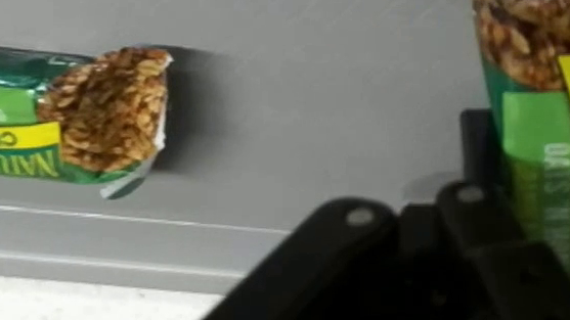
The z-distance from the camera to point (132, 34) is 26 centimeters.
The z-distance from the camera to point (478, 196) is 12 centimeters.
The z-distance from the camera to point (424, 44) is 24 centimeters.
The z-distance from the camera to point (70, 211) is 31 centimeters.
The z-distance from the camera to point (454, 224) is 12 centimeters.
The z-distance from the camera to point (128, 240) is 30 centimeters.
